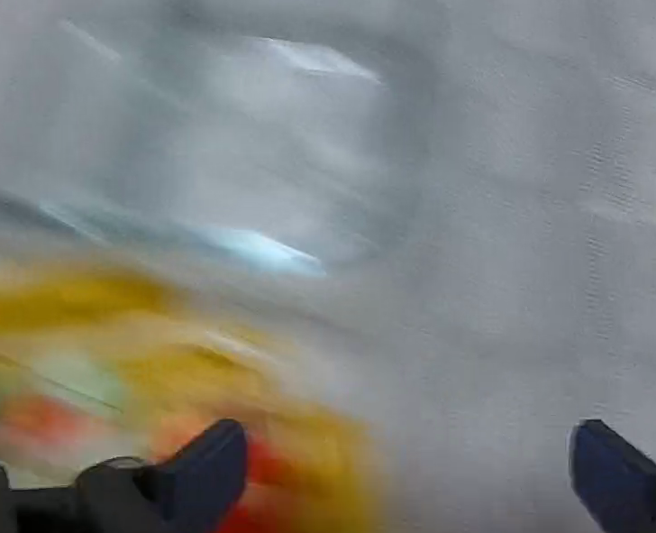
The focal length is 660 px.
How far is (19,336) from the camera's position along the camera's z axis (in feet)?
0.793

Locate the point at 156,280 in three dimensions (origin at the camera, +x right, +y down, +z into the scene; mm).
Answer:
(-66, 5, 251)

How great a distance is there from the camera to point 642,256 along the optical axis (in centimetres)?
26.8

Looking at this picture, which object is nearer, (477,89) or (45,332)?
(45,332)

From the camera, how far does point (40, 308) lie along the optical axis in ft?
0.812

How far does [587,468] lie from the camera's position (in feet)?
0.376

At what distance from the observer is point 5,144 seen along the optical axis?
289mm

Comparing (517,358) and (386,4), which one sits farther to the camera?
(386,4)

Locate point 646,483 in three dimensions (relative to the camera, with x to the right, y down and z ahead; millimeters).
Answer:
(51, 35, 96)

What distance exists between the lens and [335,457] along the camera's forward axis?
8.47 inches

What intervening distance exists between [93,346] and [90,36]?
162 mm

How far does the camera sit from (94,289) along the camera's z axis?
9.88 inches

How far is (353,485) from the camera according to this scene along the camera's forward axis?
0.705 ft

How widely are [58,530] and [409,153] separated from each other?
0.231m

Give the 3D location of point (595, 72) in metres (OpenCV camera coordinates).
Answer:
(0.128, -0.095, 0.299)

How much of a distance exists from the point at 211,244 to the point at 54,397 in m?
0.089

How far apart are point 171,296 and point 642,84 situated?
0.790ft

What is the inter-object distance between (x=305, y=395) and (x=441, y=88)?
150 mm

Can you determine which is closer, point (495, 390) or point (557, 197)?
point (495, 390)

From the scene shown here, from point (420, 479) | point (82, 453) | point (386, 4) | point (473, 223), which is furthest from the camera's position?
point (386, 4)

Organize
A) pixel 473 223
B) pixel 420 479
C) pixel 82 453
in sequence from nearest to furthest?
1. pixel 82 453
2. pixel 420 479
3. pixel 473 223

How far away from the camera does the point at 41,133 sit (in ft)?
0.953

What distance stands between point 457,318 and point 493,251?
3.3cm
